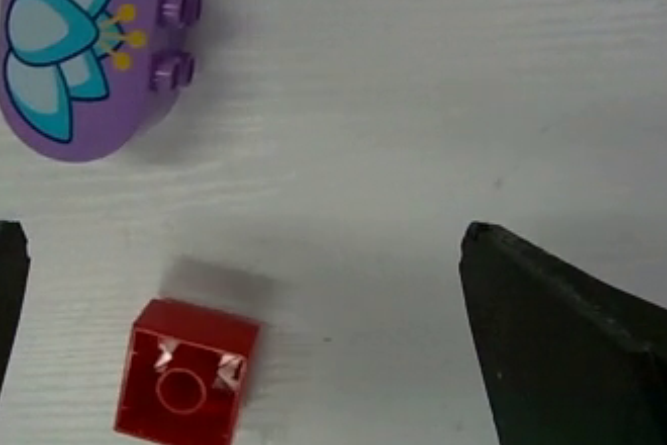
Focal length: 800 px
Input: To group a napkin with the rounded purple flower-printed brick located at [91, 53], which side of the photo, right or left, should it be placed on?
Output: left
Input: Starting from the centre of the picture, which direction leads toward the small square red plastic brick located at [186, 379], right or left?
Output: left
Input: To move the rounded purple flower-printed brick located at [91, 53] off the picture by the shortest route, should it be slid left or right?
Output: left
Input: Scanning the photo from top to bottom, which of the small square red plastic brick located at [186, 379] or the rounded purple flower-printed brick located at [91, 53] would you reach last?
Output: the small square red plastic brick
